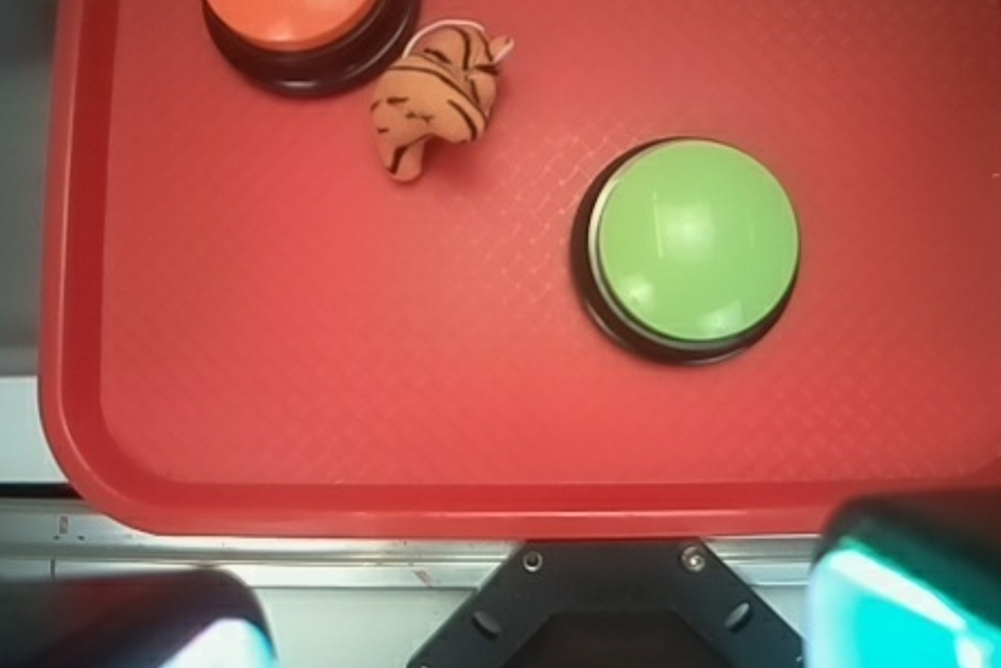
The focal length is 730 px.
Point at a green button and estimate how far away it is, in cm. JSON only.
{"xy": [692, 229], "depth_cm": 25.2}
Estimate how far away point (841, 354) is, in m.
0.286
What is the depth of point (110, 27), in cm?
27.9
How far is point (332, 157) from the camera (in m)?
0.282
